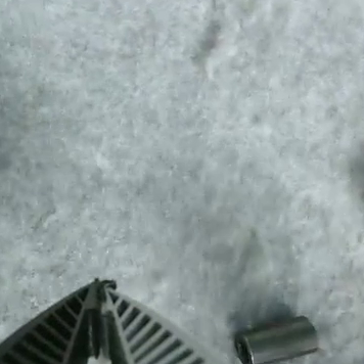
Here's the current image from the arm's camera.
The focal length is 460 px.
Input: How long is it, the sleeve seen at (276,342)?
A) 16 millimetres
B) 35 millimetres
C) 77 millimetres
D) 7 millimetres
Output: B
